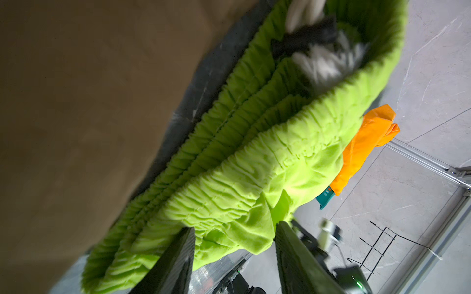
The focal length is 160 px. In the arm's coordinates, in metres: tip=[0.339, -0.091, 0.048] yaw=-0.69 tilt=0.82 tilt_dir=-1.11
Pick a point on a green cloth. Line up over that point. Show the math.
Green cloth: pixel (259, 158)
Going straight down, the gripper lands at: (223, 223)
Gap right in the picture ~ 0.019 m
Gap up in the picture ~ 0.046 m
Picture right, in the arm's axes = (cos(yaw), sin(yaw)) = (cos(-0.69), sin(-0.69)) = (0.771, -0.637)
Picture up, in the arm's axes = (-sin(yaw), cos(yaw)) = (0.637, 0.771)
Move = gap right * picture right + gap up * picture up = 0.019 * (0.771, -0.637) + 0.046 * (0.637, 0.771) = (0.044, 0.023) m
New position = tip + move = (0.339, -0.091) + (0.044, 0.023) = (0.383, -0.068) m
Length of the move = sqrt(0.044**2 + 0.023**2) = 0.050 m
Lined up already (within 0.02 m)? 0.050 >= 0.02, so no
